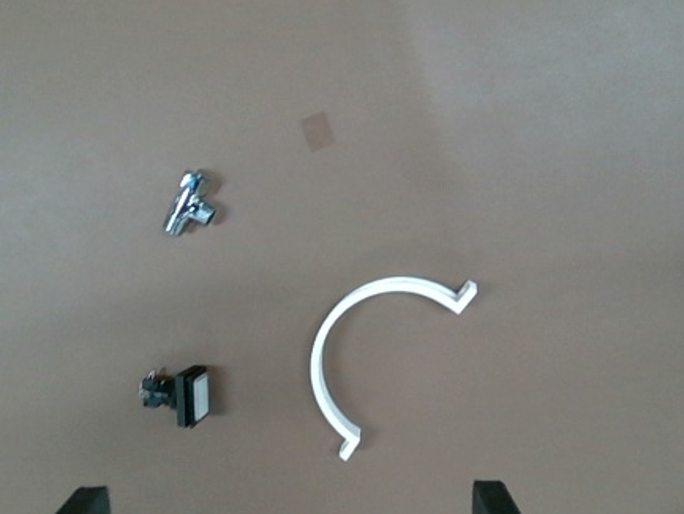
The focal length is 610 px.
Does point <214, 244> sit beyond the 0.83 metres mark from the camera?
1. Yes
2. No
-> 2. No
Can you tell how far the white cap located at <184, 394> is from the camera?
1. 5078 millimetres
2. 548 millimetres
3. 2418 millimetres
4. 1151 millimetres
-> 2. 548 millimetres
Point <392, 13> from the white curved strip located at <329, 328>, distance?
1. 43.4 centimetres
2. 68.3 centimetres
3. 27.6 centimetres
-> 3. 27.6 centimetres
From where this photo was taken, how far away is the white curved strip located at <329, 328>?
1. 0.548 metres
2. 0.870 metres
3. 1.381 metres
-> 1. 0.548 metres
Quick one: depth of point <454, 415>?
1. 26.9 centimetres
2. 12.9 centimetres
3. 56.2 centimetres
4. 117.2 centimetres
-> 3. 56.2 centimetres
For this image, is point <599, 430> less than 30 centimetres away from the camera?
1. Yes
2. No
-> 2. No
